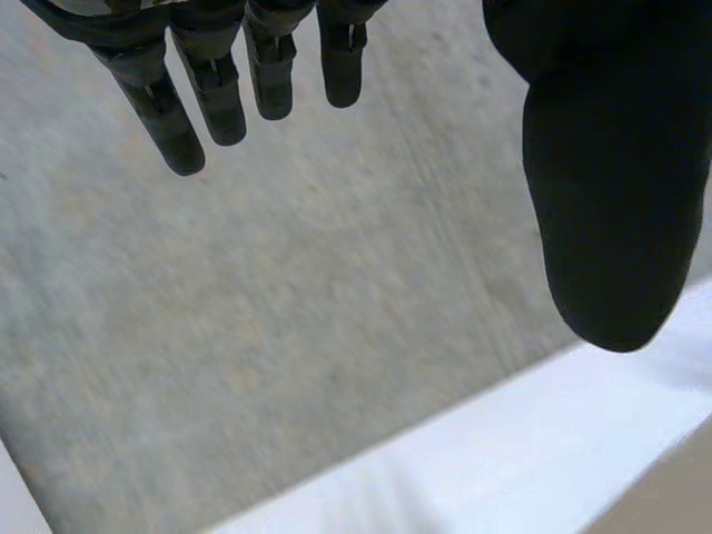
How far from the camera would you say the spot at (x=96, y=342) is? Use a full sentence.
Relative to the camera, the spot at (x=96, y=342) sits at a depth of 50 centimetres.
Estimate the distance from the camera to the spot at (x=488, y=144). Use a full sentence.
The depth at the spot at (x=488, y=144) is 54 centimetres.
How far into the scene is the spot at (x=198, y=219), counting from the camera? Use a full sentence.
The camera is separated from the spot at (x=198, y=219) by 50 centimetres.
Tell me the distance from the viewpoint to the spot at (x=297, y=82). Use a full sentence.
The estimated depth of the spot at (x=297, y=82) from the camera is 51 centimetres.
If I'm looking through this camera, how far away is the spot at (x=83, y=333)? Use a full sentence.
From where the picture was taken, the spot at (x=83, y=333) is about 49 centimetres away.
Give me the depth of the spot at (x=23, y=36). Use a full sentence.
The depth of the spot at (x=23, y=36) is 47 centimetres.
Tell me if the spot at (x=134, y=243) is beyond 34 centimetres from the camera. (yes/no)
yes
